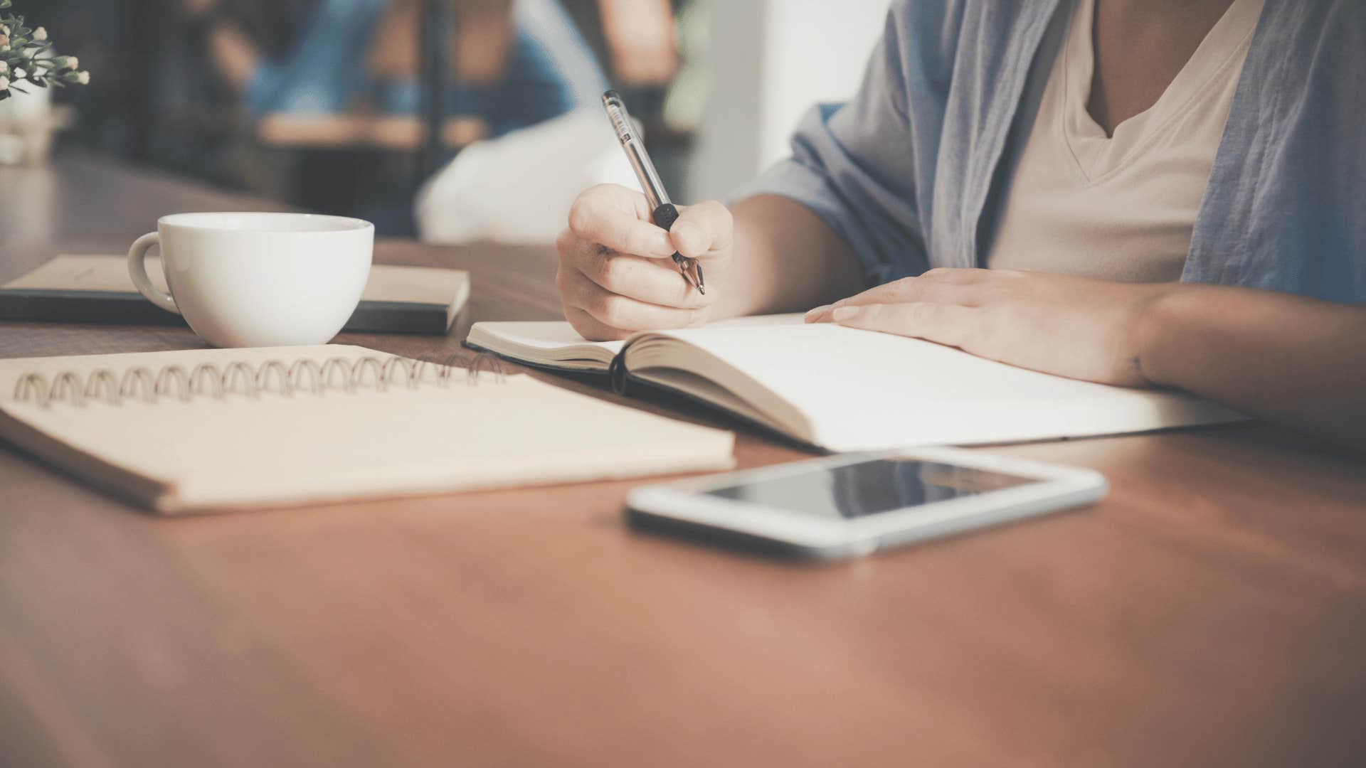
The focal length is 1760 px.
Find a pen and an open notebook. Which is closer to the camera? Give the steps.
Pen: pixel (649, 182), depth ≈ 84.6 cm
Open notebook: pixel (854, 385), depth ≈ 67.3 cm
Compare the depths: 67.3 < 84.6
Answer: open notebook
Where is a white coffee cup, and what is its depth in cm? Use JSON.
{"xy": [257, 274], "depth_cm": 75.8}
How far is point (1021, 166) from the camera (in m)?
1.029
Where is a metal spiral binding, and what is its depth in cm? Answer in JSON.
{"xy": [256, 377], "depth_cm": 65.0}
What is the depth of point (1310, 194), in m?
0.834
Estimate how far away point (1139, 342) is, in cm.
72.5
